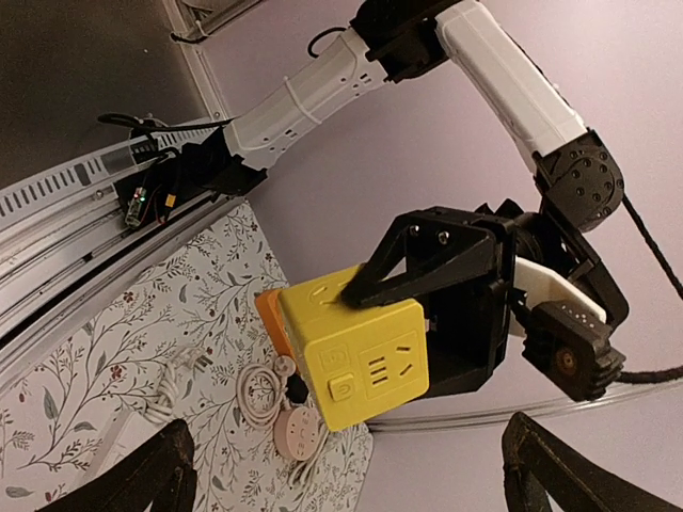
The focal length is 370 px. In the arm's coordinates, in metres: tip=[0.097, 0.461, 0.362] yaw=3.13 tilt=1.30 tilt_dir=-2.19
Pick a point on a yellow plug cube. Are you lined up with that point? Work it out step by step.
Yellow plug cube: at (361, 360)
Where the gripper would land if lowered straight down: (16, 392)
Gap right in the picture ≈ 0.054 m
Gap up in the picture ≈ 0.035 m
Picture right, in the arm's axes = (cos(yaw), sin(yaw)) = (cos(3.13), sin(3.13)) = (-1.000, 0.012)
Picture up, in the arm's axes = (-sin(yaw), cos(yaw)) = (-0.012, -1.000)
Move = gap right × picture right + gap up × picture up = 0.054 × (-1.000, 0.012) + 0.035 × (-0.012, -1.000) = (-0.054, -0.034) m
New position = tip + move = (0.097, 0.461) + (-0.054, -0.034) = (0.043, 0.427) m
Length of the move = √((-0.054)² + (-0.034)²) = 0.064 m
Lined up (within 0.02 m)? 0.064 ≥ 0.02, so no
